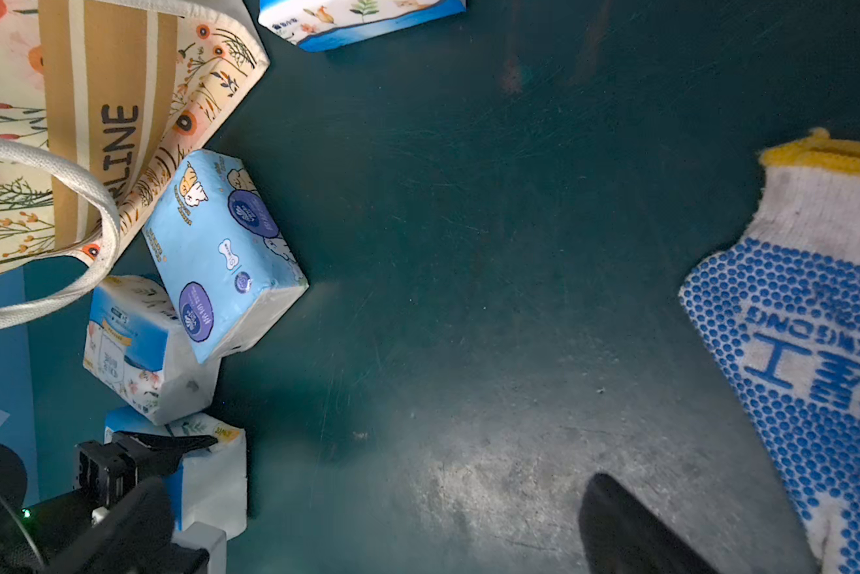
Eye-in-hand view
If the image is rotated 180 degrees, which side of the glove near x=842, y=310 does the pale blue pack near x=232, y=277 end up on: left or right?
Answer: right
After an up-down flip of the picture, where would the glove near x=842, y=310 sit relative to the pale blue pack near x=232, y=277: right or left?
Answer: right
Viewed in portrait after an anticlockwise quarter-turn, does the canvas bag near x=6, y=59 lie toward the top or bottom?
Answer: bottom
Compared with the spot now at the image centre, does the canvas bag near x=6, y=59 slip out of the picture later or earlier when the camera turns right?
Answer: earlier
